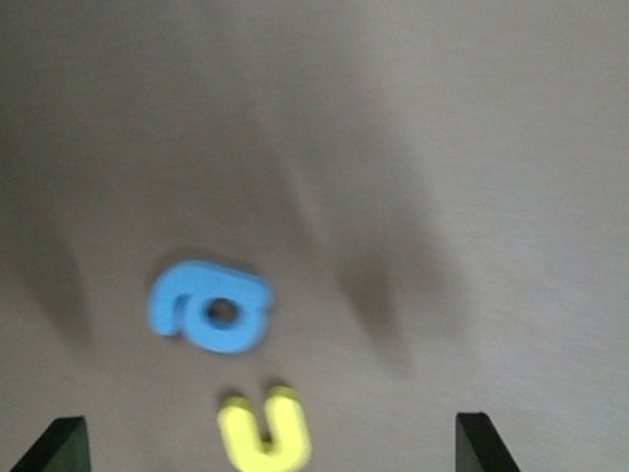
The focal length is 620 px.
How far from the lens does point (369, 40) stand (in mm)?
180

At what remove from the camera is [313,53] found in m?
0.181

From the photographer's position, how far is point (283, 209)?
7.41 inches

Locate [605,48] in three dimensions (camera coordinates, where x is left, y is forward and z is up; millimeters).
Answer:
(-86, 179, 55)

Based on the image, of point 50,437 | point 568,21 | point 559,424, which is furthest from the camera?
point 559,424

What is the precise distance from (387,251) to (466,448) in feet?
0.218

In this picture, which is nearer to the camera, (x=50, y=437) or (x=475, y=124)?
(x=50, y=437)

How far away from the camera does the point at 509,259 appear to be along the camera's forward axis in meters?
0.190

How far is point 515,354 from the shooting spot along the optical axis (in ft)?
0.639

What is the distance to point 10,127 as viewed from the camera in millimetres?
185

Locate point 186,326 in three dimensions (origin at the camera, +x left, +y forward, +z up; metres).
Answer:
(0.038, 0.186, -0.027)

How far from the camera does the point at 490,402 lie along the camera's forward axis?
0.198 m

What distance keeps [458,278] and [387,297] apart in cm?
2.2

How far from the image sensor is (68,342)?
7.71 inches

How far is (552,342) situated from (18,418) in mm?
170

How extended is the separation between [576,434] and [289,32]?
153 mm

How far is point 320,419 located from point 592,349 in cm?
8.8

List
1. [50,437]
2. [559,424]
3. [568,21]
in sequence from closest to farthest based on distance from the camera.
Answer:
[50,437], [568,21], [559,424]

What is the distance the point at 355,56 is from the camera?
181mm

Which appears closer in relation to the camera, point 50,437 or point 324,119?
point 50,437

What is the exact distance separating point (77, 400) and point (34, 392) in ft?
0.046

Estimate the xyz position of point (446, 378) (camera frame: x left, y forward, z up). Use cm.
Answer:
(-4.1, 19.6, -4.4)
